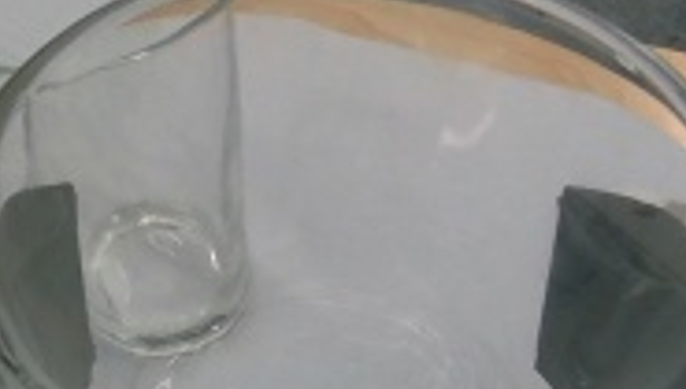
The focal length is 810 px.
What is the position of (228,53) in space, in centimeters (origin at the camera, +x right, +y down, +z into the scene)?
(-1.6, -2.0, 11.3)

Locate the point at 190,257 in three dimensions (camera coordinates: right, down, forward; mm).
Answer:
(-26, 11, 135)

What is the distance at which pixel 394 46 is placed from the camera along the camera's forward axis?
11.3cm

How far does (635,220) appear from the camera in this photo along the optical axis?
0.308 feet

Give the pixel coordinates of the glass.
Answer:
(368, 309)

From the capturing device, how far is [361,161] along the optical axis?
0.130m

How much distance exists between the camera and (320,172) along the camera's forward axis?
0.133 m

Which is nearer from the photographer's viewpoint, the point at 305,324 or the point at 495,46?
the point at 495,46

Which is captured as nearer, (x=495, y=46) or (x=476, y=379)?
(x=495, y=46)

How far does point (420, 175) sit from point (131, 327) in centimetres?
5.2

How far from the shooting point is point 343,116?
0.125 meters

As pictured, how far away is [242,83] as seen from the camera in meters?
0.118

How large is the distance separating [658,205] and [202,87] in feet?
0.200

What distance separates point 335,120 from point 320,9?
2.1 centimetres

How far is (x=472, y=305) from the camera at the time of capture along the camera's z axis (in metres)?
0.131

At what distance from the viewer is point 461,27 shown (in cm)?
10.6

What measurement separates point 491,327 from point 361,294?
2.7 centimetres

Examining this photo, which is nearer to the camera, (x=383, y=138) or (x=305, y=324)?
(x=383, y=138)
